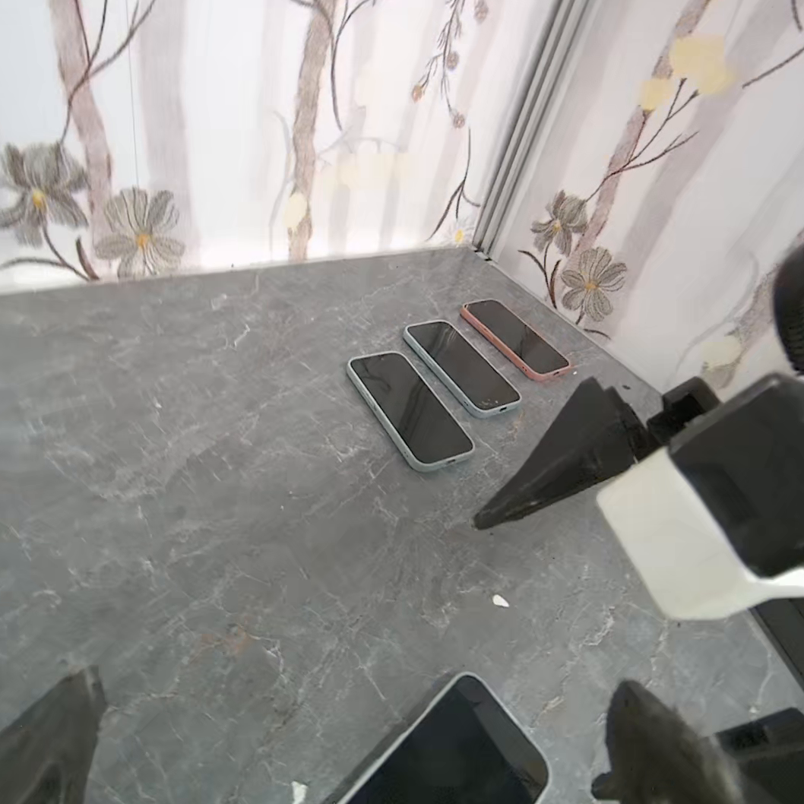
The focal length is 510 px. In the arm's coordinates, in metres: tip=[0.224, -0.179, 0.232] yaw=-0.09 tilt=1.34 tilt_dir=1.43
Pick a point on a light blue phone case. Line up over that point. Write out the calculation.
Light blue phone case: at (423, 466)
Where the gripper would land: below the image
Gap right in the image ≈ 0.119 m
Gap up in the image ≈ 0.286 m
Image right, in the arm's axes = (cos(yaw), sin(yaw)) = (cos(-0.09), sin(-0.09)) = (0.996, -0.090)
Image up, in the arm's axes = (-sin(yaw), cos(yaw)) = (0.090, 0.996)
Move = gap right × image right + gap up × image up = 0.119 × (0.996, -0.090) + 0.286 × (0.090, 0.996) = (0.144, 0.274) m
Goal = tip + move = (0.224, -0.179) + (0.144, 0.274) = (0.368, 0.095) m
Distance to move = √(0.144² + 0.274²) = 0.310 m
Lined up before the move (within 0.02 m)? 0.310 ≥ 0.02, so no
